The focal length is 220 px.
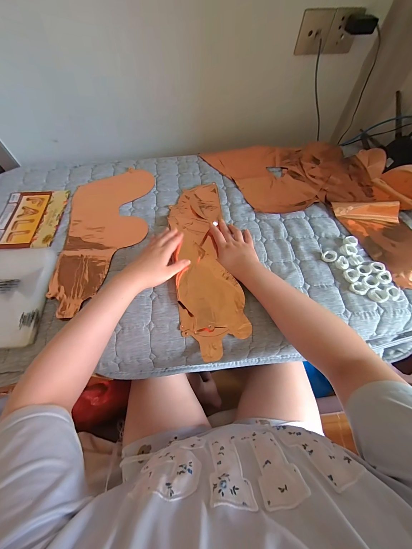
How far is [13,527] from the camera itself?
0.178 meters

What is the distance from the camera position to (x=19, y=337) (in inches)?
16.06

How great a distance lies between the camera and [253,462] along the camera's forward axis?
267mm

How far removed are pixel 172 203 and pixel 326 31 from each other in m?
0.643

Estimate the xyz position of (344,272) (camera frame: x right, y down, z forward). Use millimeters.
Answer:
(298, -3, 471)

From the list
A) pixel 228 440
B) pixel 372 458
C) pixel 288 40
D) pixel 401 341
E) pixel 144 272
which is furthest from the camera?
pixel 288 40

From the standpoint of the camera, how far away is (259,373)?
611 millimetres

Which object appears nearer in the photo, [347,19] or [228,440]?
[228,440]

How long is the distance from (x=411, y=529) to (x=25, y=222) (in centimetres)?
81.6

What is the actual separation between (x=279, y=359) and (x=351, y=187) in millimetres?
506

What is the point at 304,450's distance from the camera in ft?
0.891

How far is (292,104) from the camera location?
735 millimetres

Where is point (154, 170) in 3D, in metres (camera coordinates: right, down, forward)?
(-0.154, -0.309, 0.655)

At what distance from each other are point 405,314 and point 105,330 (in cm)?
57.8

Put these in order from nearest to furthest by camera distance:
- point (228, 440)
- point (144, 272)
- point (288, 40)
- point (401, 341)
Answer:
point (228, 440), point (144, 272), point (401, 341), point (288, 40)

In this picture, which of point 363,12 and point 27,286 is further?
point 363,12

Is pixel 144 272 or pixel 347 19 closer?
pixel 144 272

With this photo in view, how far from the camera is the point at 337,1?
0.593 m

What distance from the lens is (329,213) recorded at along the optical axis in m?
0.561

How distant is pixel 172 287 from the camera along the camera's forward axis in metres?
0.472

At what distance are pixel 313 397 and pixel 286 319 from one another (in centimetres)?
33.3

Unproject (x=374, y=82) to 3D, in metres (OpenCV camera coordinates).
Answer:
(0.497, -0.568, 0.651)

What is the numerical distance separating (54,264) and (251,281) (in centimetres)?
43.0
